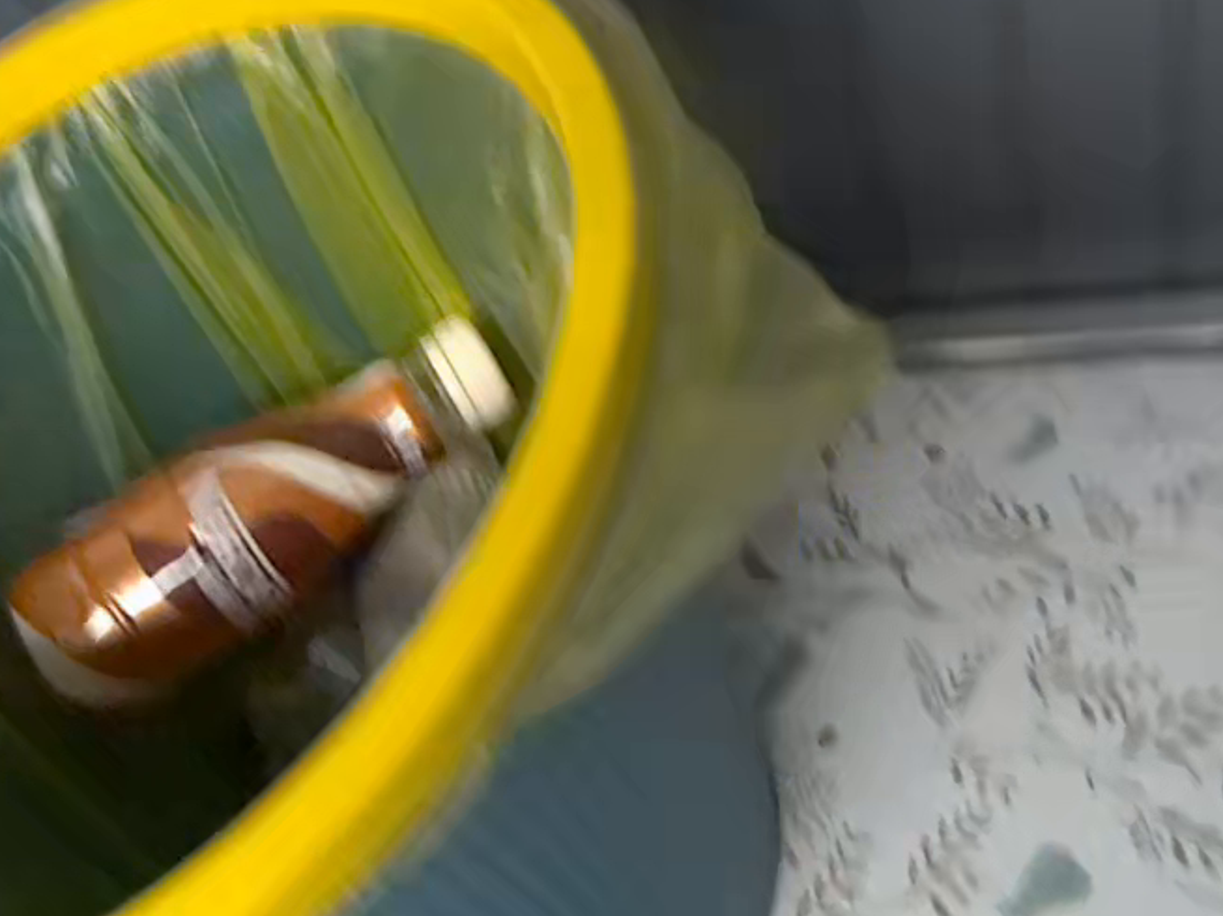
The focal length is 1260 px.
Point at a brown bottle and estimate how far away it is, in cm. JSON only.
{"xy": [236, 533], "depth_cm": 38.2}
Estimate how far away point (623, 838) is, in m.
0.320
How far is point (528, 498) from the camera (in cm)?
21.2
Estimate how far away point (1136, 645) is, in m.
0.454
